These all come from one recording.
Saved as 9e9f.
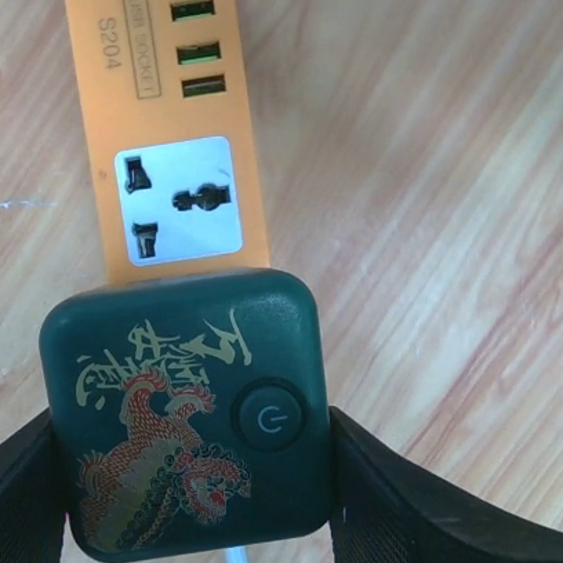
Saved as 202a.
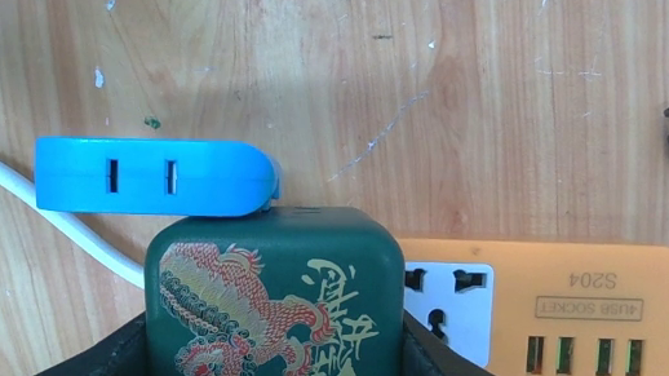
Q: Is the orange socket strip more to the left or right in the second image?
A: right
